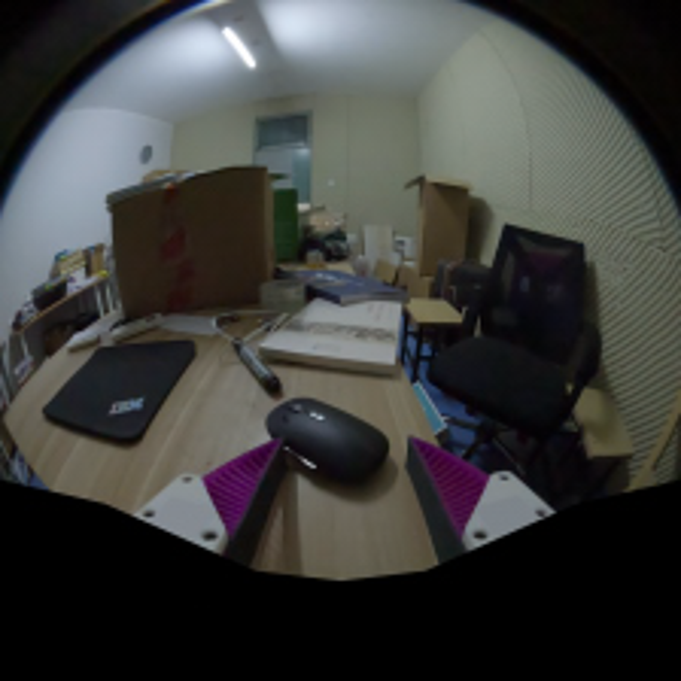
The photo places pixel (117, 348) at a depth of 35.5 centimeters.
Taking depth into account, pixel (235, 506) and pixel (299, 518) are 8.5 centimeters apart.
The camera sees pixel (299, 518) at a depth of 14.7 centimeters.
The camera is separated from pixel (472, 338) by 102.1 centimeters.
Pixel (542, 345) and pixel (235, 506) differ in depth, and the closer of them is pixel (235, 506).
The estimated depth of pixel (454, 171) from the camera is 205.7 centimeters.
